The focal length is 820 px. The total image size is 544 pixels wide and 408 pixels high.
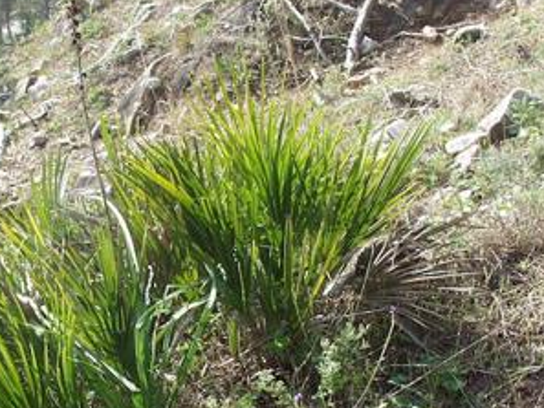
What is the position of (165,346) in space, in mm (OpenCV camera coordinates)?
(-275, 370, 2095)

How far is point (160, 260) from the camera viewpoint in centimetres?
237

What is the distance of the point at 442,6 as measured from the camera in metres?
5.33

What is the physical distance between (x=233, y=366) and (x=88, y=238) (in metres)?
0.59

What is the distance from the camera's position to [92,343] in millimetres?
2001

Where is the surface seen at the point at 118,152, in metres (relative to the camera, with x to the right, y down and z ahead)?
(-0.48, -0.16, 2.52)

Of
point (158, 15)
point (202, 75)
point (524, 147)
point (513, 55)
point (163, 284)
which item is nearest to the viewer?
point (163, 284)

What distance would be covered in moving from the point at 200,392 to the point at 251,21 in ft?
11.9

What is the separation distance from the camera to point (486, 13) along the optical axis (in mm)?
5175

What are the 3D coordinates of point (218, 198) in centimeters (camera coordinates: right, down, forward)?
(-15, -2, 229)

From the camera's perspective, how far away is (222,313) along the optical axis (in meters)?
2.33

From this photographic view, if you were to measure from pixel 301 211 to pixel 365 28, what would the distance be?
3.26m

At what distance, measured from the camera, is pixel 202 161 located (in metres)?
2.45

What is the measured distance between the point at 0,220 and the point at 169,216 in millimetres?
519

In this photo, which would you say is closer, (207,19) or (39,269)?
(39,269)

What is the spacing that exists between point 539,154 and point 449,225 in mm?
745

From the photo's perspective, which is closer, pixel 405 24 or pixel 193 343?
pixel 193 343

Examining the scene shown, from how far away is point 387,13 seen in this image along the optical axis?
5430 mm

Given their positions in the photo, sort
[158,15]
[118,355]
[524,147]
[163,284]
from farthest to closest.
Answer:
[158,15]
[524,147]
[163,284]
[118,355]

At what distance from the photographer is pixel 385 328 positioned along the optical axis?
2388 mm

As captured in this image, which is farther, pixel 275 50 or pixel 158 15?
pixel 158 15

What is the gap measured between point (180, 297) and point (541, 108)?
185 centimetres

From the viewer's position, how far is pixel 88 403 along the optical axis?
2.10 meters
